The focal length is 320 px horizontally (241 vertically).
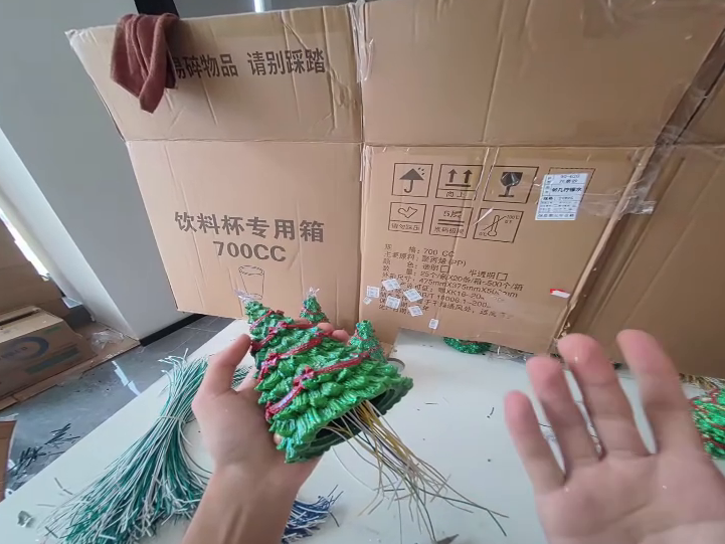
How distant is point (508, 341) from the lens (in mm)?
595

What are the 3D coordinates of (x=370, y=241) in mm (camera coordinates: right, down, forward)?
(16, -74, 592)

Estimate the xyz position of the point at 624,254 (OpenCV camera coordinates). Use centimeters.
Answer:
(38.7, -3.3, 46.9)

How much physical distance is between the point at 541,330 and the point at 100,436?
741 millimetres

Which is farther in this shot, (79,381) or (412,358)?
(79,381)

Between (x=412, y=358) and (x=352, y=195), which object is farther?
(x=412, y=358)

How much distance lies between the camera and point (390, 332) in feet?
2.220

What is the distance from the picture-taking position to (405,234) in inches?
22.09

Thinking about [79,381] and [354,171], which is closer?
[354,171]

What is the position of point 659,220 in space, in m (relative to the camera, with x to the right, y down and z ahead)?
(0.404, -0.092, 0.435)

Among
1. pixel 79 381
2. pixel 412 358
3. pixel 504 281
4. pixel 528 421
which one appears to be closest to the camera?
pixel 528 421

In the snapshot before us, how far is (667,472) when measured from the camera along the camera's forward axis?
0.140 metres

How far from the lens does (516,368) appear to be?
635 mm

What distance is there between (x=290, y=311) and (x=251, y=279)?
126 millimetres

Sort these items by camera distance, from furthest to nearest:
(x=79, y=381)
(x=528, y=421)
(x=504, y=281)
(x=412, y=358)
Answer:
1. (x=79, y=381)
2. (x=412, y=358)
3. (x=504, y=281)
4. (x=528, y=421)

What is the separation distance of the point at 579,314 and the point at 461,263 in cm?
23.3

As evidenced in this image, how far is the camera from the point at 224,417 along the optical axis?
203 millimetres

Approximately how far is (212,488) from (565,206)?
55.2 cm

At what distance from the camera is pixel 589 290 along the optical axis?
1.667 ft

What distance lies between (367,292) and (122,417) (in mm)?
492

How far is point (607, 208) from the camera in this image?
17.13 inches

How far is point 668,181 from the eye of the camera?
0.405 m

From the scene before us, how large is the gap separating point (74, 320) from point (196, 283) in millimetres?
1629
